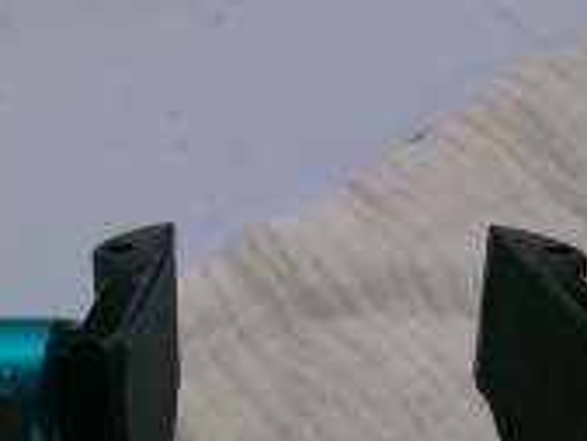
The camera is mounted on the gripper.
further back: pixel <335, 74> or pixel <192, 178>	pixel <335, 74>
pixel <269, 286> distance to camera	19.9 cm
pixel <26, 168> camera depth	20.6 cm
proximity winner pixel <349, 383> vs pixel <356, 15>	pixel <349, 383>
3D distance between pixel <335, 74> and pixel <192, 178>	7.1 cm
